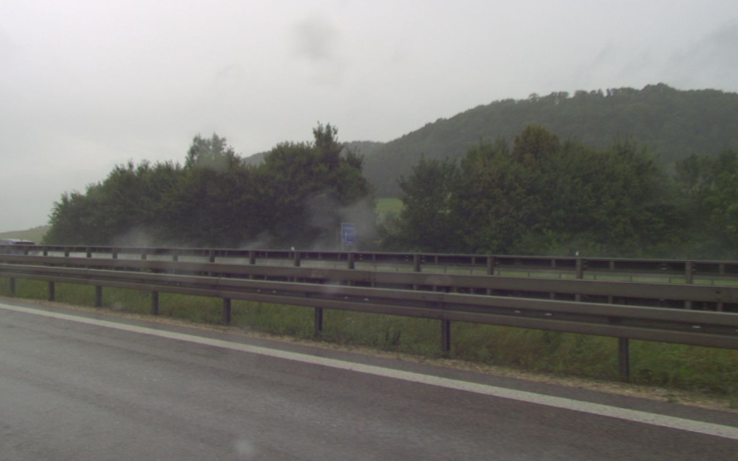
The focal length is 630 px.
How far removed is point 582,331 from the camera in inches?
256

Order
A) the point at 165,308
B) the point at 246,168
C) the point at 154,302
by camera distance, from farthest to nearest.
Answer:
the point at 246,168 > the point at 154,302 > the point at 165,308

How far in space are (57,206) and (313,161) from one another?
33.6m

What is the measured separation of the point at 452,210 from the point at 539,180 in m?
7.53

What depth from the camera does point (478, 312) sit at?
23.7 ft

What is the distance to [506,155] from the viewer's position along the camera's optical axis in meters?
56.8

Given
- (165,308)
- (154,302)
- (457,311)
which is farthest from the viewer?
(154,302)

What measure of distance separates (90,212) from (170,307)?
6192 centimetres

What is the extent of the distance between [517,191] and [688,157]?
14984 mm

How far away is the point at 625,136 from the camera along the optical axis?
2221 inches

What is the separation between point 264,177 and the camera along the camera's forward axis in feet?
185

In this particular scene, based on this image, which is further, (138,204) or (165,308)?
(138,204)

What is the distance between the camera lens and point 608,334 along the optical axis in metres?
6.42

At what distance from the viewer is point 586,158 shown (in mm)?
55148

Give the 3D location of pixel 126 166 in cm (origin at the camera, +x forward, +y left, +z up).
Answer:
(6882, 2764, 702)

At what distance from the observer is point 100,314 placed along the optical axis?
11151mm

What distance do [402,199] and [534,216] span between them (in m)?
10.4

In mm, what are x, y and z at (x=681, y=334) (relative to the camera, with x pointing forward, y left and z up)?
(6024, -2787, -911)

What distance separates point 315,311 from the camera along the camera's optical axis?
9997mm

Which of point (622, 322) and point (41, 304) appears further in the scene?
point (41, 304)

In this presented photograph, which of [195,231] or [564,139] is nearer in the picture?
[564,139]

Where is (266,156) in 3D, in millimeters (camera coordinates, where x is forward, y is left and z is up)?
(60463, 10116, 7036)

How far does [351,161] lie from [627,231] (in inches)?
941
